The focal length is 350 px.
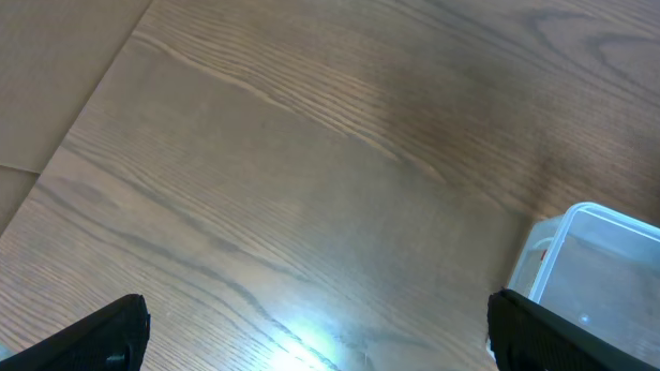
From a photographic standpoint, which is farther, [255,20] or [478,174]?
[255,20]

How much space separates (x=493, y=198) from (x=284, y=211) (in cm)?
25.9

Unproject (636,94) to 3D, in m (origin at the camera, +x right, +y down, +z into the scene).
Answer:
(0.383, -0.113, 0.429)

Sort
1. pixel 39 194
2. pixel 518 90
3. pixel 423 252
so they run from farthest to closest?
pixel 39 194
pixel 518 90
pixel 423 252

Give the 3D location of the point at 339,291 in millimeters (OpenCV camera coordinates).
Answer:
(11, 128, 422)

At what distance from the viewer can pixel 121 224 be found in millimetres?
469

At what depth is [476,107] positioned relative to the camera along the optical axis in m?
0.45

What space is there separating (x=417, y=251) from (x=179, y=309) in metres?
0.31

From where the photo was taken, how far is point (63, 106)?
500mm

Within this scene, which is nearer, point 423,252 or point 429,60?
point 423,252

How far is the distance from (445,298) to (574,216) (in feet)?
0.53

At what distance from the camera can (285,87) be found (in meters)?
0.48

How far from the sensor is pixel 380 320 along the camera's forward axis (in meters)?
0.41

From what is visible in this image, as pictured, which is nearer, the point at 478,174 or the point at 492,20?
the point at 478,174

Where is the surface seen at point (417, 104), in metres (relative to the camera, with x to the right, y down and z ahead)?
(0.115, -0.106, 0.458)

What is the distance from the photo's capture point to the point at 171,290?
17.50 inches

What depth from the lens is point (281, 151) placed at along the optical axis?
0.47m

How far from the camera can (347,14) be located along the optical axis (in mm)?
497

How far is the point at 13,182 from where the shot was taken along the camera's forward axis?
49.0 cm

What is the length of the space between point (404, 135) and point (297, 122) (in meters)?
0.14

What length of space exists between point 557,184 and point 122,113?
594mm

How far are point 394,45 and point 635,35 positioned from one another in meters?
0.31

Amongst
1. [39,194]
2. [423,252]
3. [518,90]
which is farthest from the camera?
[39,194]
